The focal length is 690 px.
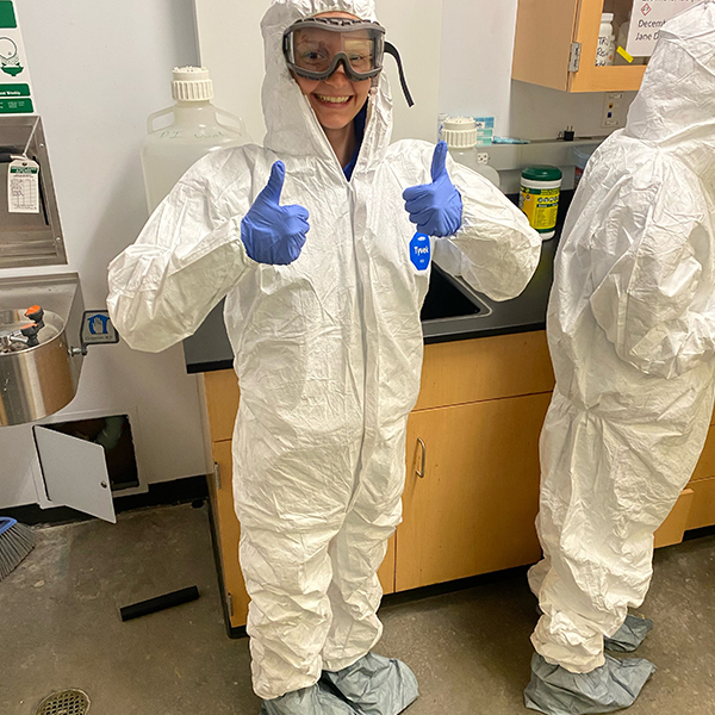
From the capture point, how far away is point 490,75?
1939 mm

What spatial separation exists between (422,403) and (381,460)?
1.07ft

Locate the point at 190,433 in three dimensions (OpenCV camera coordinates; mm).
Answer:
(-514, 232, 2115)

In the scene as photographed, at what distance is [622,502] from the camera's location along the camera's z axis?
1.42m

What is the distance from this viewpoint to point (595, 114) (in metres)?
2.06

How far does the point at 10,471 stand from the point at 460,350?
1.39m

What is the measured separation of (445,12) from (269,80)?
0.96 meters

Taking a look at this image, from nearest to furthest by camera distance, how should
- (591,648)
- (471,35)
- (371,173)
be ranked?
(371,173), (591,648), (471,35)

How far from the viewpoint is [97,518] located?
216cm

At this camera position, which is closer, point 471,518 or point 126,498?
point 471,518

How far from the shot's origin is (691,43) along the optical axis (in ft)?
3.95

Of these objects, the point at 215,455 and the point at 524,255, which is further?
the point at 215,455

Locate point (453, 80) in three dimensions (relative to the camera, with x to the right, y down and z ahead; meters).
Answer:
(0.27, -0.77, 1.92)

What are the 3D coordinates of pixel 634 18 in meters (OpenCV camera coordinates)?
(0.65, -0.79, 1.61)

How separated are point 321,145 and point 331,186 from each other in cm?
7

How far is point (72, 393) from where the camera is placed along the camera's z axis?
1.53 meters

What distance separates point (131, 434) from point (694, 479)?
5.31ft

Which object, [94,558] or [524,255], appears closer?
[524,255]

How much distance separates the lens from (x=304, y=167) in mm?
1108

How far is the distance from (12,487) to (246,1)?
1.51 metres

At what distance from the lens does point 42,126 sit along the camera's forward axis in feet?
5.41

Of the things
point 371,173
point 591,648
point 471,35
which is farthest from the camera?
point 471,35

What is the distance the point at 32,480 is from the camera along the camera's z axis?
205cm
